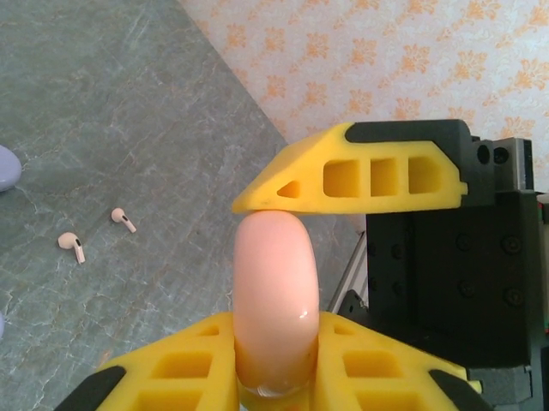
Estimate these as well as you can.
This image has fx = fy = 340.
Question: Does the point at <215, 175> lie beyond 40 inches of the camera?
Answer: No.

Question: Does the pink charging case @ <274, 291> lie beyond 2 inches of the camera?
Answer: Yes.

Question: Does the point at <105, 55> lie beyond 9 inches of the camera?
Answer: Yes.

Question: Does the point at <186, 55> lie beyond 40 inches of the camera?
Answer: No.

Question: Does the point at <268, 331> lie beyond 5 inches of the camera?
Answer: No.

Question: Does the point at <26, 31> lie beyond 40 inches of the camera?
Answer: No.

